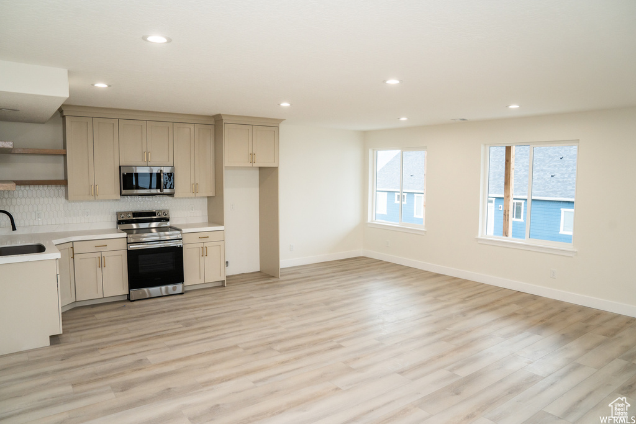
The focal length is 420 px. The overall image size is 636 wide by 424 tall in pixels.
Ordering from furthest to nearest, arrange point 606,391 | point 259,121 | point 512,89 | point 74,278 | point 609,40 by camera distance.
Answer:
point 259,121, point 74,278, point 512,89, point 606,391, point 609,40

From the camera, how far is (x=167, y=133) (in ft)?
18.8

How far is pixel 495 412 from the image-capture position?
9.55 feet

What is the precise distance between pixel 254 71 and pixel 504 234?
4626mm

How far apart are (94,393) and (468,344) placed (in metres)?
3.27

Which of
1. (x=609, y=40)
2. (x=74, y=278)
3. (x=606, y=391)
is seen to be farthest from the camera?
(x=74, y=278)

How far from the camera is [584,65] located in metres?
3.01

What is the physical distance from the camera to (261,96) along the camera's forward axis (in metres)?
4.43

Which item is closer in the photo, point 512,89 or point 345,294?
point 512,89

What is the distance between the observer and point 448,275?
6.78 meters

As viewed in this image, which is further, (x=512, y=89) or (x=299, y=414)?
(x=512, y=89)

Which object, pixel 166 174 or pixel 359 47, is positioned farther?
pixel 166 174

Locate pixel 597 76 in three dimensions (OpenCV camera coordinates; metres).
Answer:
(2.21, -1.08, 3.31)

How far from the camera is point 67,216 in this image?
17.7 ft

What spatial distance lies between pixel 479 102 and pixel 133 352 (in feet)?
14.3

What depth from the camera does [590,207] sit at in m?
5.21

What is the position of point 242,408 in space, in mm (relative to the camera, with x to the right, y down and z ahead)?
(-530, 1382, 2939)

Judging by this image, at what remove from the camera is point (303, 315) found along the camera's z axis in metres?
4.88

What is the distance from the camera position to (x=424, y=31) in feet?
7.78

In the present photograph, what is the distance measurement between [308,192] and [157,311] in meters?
3.41

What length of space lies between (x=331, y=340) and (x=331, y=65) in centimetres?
258

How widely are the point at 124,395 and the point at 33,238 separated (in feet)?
8.38

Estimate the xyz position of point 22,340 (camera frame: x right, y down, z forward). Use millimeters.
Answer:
(-2706, 1178, 3838)
